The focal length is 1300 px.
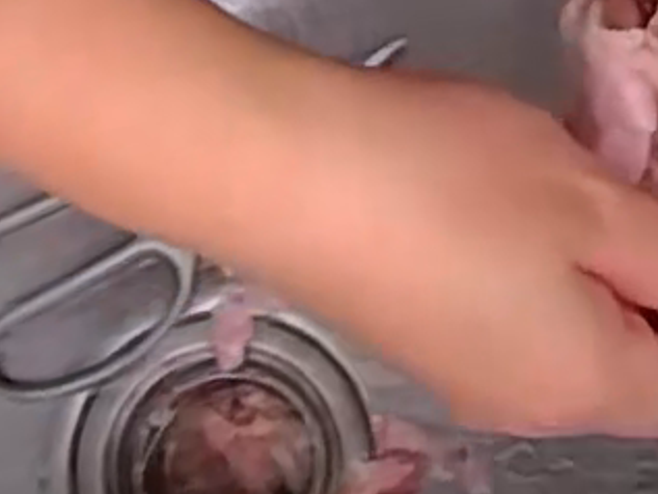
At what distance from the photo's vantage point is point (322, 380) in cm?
49.9

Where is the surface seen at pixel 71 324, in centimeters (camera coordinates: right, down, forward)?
(-9.8, 2.9, 50.2)

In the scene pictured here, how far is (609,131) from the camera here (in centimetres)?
27.3

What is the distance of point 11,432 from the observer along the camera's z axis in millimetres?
493

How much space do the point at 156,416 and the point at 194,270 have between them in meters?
0.057

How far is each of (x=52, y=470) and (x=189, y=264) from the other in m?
0.090

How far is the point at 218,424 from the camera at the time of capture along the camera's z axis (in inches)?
21.25

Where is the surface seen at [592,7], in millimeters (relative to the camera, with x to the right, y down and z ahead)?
(57, -52, 276)

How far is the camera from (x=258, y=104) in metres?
0.229

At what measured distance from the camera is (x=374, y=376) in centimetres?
49.2

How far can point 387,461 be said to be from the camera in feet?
1.586

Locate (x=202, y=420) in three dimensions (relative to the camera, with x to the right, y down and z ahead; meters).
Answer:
(-0.052, 0.071, 0.542)

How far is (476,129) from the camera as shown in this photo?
244mm

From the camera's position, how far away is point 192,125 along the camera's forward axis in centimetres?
22.5
